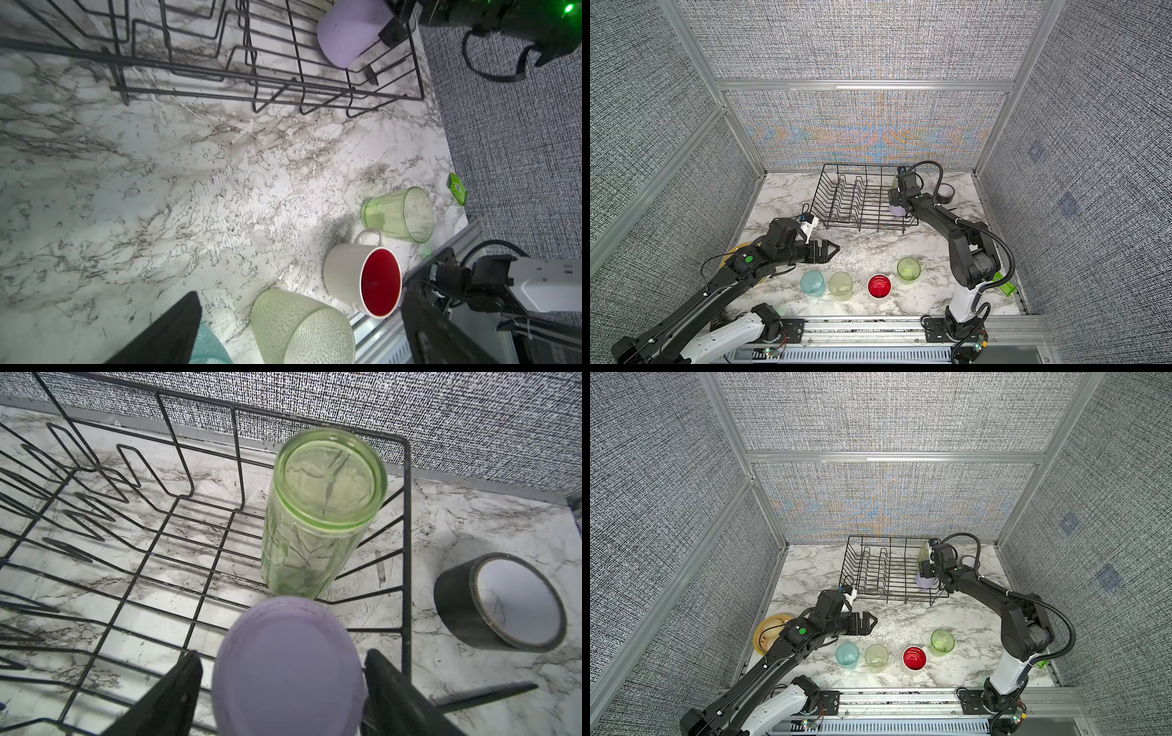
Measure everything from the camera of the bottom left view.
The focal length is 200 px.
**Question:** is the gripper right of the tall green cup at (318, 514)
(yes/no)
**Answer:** no

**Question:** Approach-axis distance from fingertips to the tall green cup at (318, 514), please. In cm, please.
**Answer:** approximately 3 cm

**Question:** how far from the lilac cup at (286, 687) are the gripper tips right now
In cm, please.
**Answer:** approximately 2 cm

